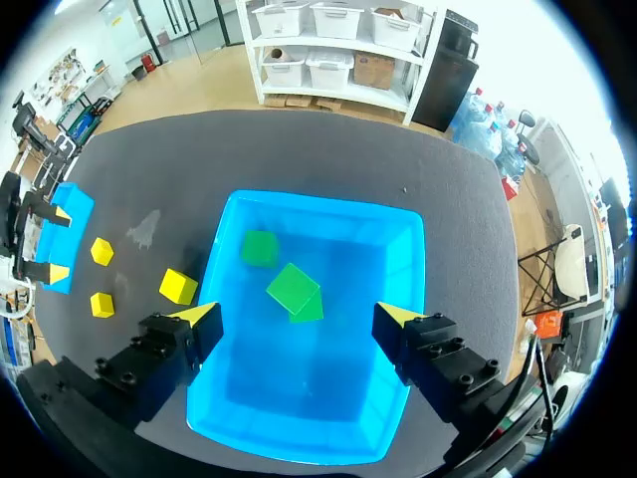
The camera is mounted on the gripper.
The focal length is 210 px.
Does the green cubes located at (294, 287) appear closer to the camera than the surface at (229, 332) in this picture? Answer: yes
Which is nearer to the camera, would you say: the surface at (391, 215) or the surface at (451, 279)? Answer: the surface at (391, 215)
Report the depth value at the surface at (131, 290). Round it. Answer: 9 in
